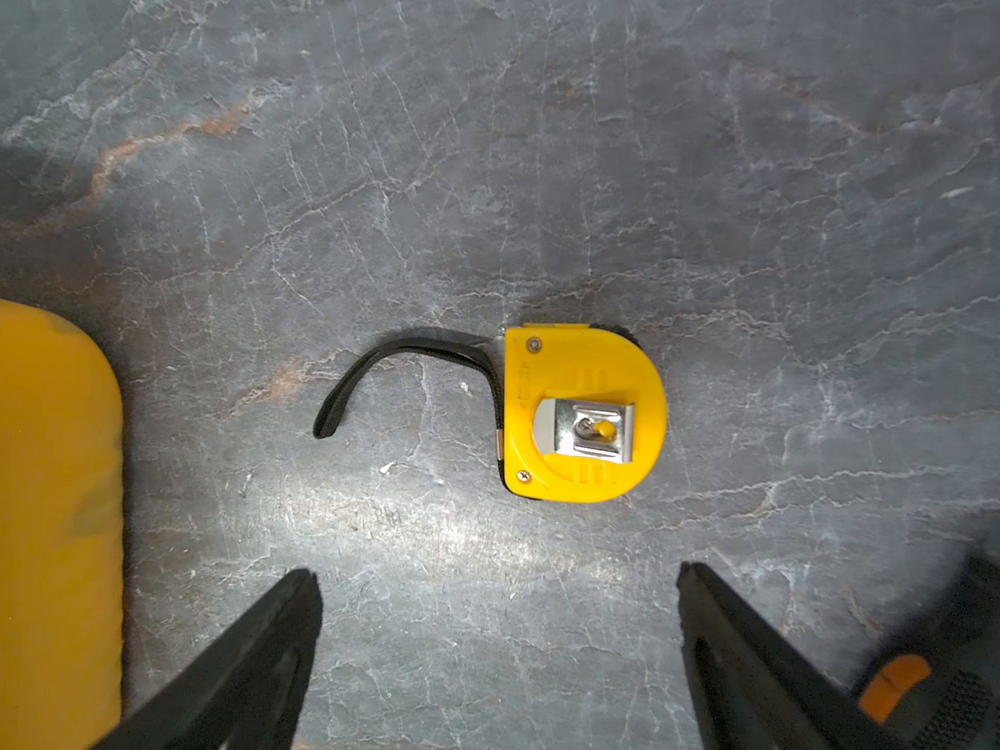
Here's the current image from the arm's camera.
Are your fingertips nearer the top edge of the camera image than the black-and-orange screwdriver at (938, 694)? Yes.
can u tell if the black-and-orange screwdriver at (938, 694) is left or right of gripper The lateral correction needed for the black-and-orange screwdriver at (938, 694) is to the right.
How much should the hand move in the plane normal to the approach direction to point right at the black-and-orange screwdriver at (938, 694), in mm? The in-plane displacement from the gripper axis to the black-and-orange screwdriver at (938, 694) amounts to 145 mm to the right and 63 mm down.
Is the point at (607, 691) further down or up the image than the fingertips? The point at (607, 691) is further down in the image.
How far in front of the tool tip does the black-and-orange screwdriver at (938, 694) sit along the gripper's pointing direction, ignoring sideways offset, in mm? The forward distance from the fingertips along the approach axis to the black-and-orange screwdriver at (938, 694) is 17 mm.
